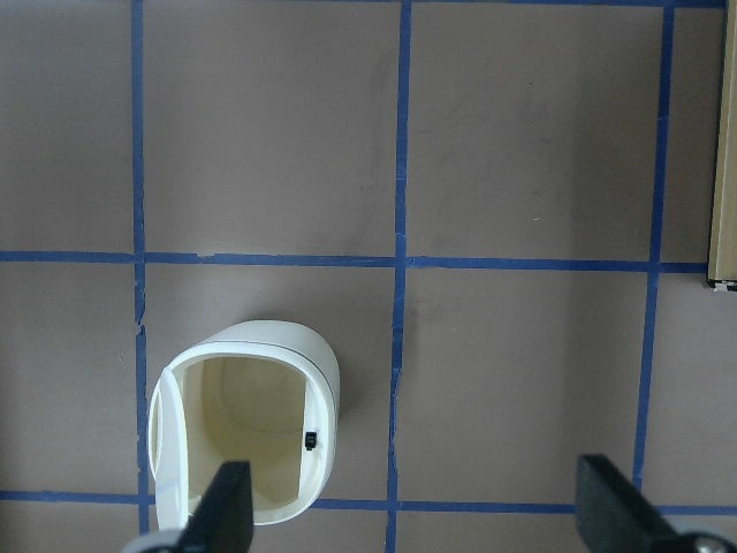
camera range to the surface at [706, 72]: 47.5 centimetres
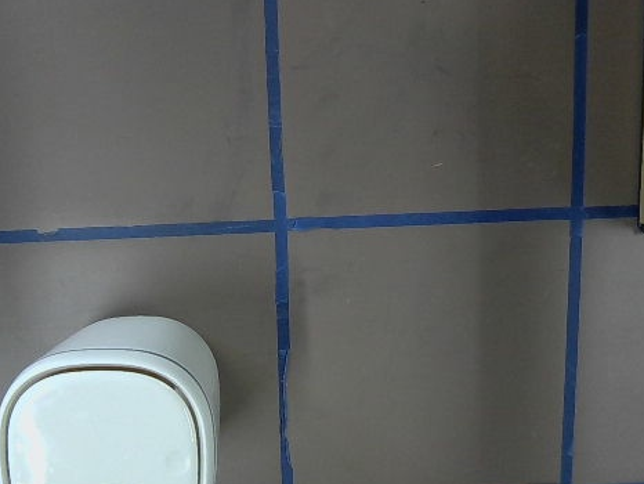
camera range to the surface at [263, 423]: 52.1 centimetres
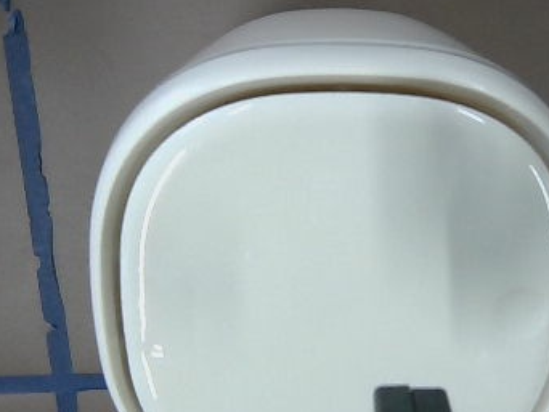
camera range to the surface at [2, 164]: 33.1 centimetres
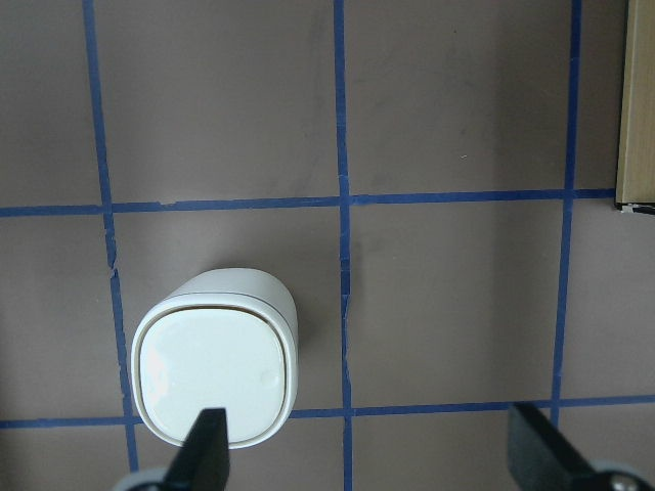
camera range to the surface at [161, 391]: 37.8 centimetres
